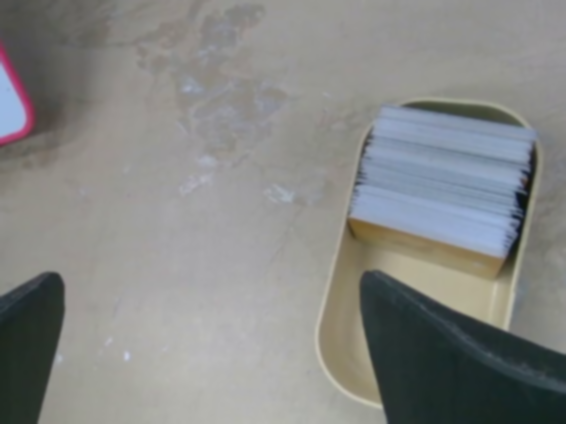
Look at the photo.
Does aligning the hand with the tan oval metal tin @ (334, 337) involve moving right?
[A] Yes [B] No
A
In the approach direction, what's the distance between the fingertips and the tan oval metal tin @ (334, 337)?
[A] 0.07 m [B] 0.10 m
A
